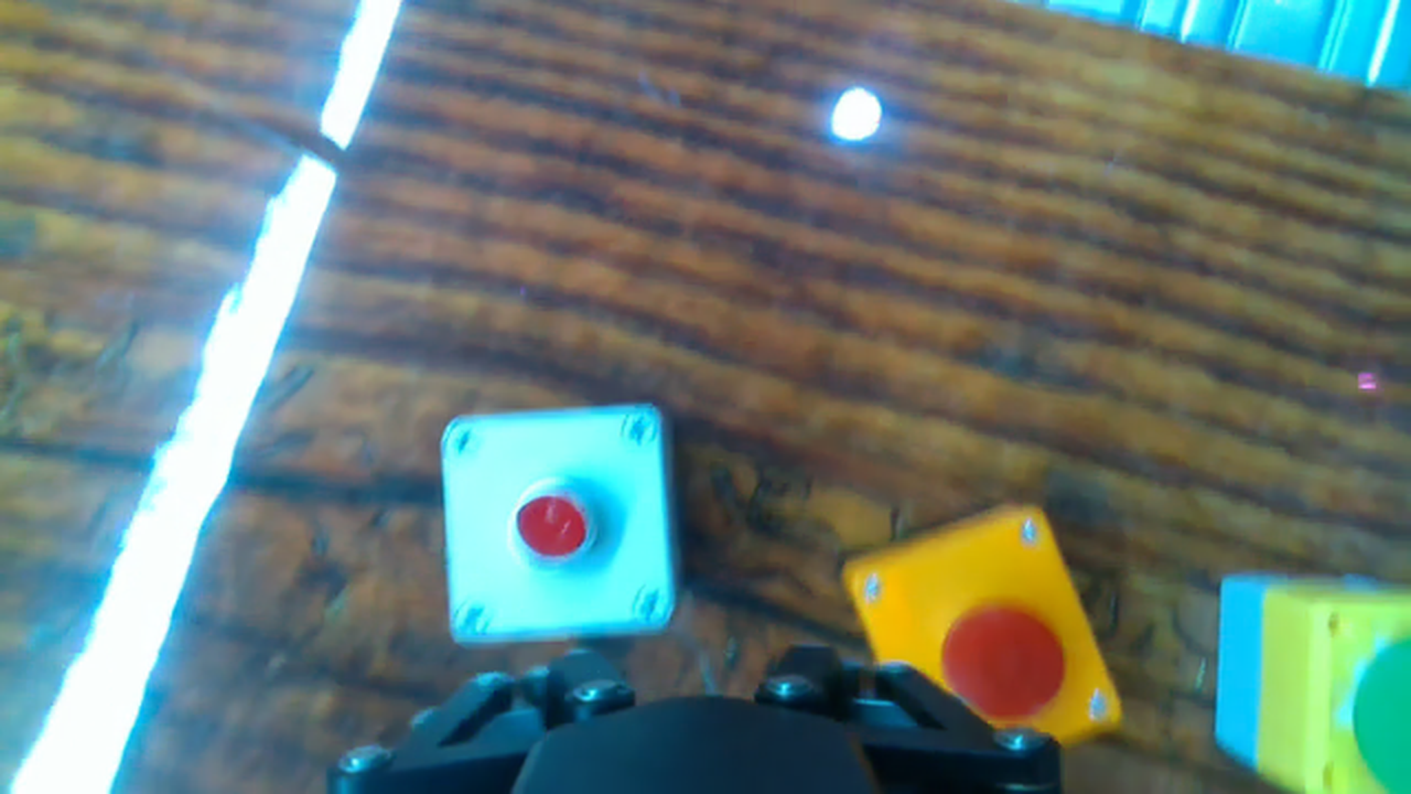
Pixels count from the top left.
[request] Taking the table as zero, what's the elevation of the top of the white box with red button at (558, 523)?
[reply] 97mm
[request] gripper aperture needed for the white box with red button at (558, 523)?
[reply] 75mm
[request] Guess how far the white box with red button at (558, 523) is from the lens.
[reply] 321mm
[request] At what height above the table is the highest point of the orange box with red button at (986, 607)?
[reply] 86mm
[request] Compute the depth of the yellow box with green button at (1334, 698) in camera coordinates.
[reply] 338mm
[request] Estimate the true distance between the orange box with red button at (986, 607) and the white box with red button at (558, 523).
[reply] 143mm
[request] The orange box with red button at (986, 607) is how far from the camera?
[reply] 328mm
